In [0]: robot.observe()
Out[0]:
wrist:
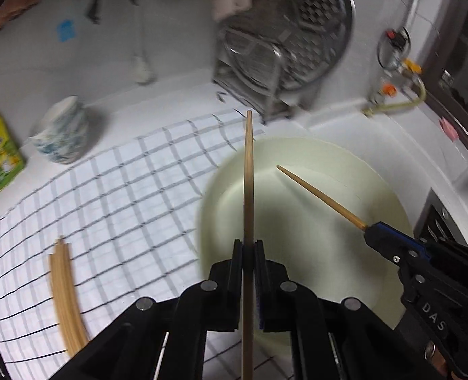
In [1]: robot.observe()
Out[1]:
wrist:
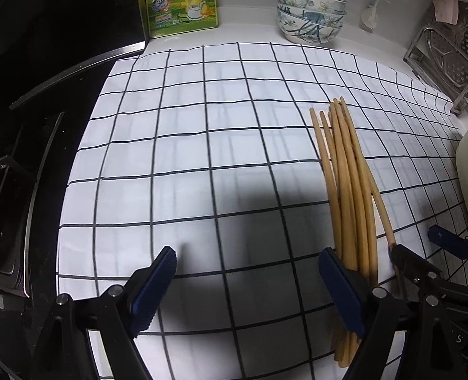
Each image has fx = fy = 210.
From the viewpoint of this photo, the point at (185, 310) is 11 centimetres away.
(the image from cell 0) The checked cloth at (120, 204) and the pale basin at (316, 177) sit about 31 centimetres from each other.
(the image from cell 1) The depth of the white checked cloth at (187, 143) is 17 centimetres.
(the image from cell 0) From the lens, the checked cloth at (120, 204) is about 28 centimetres away.
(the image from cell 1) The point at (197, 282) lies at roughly 12 centimetres from the camera.
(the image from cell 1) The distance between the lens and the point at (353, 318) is 6 centimetres.
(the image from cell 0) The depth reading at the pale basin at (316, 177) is 31 centimetres.
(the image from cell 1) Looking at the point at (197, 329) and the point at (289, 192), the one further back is the point at (289, 192).
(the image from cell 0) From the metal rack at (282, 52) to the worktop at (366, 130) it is 35 centimetres.
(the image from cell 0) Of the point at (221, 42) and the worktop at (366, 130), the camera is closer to the point at (221, 42).
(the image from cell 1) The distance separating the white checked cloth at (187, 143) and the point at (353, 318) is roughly 17 centimetres.
